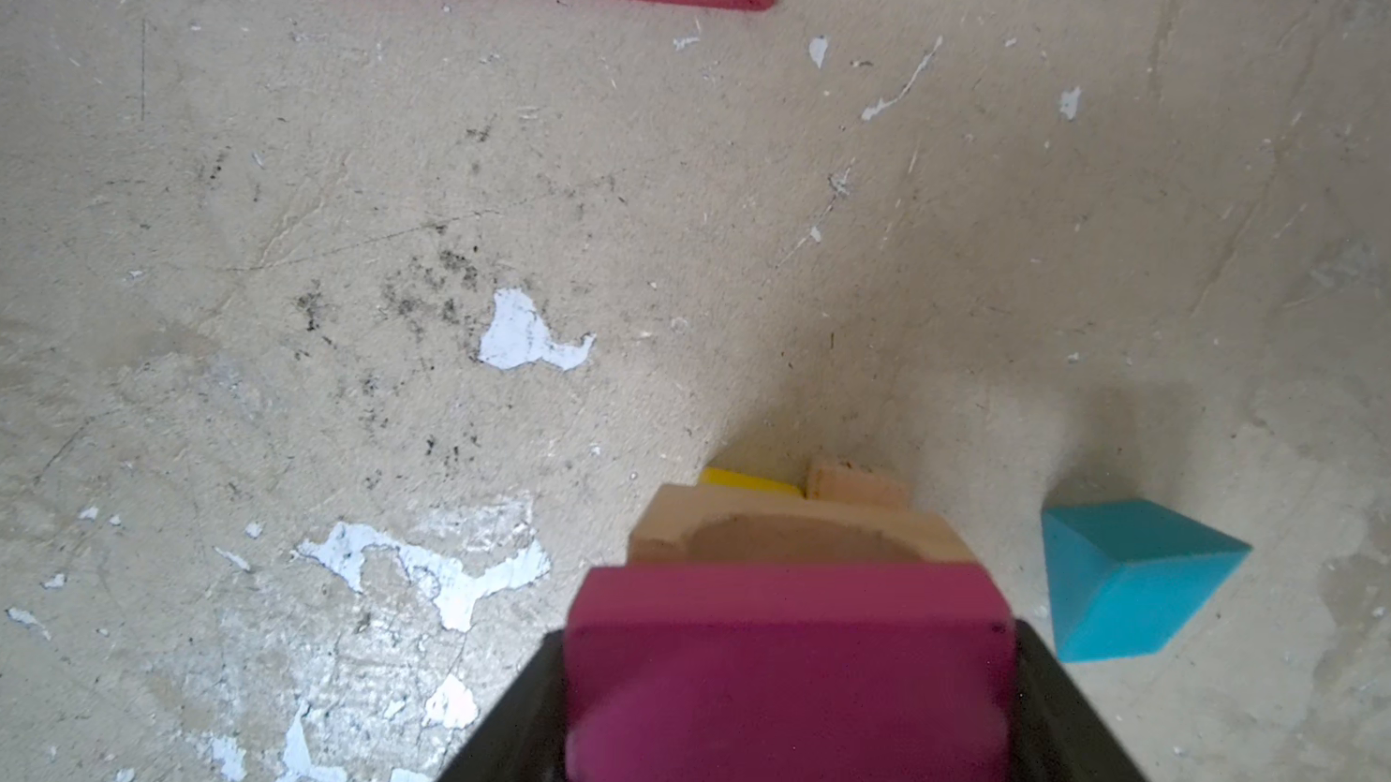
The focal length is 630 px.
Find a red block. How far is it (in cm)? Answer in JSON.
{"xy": [771, 691], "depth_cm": 7.2}
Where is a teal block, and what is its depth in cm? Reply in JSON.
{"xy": [1140, 566], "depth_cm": 13.6}
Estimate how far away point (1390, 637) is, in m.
0.175
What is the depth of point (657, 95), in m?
0.176
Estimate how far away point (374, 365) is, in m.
0.175
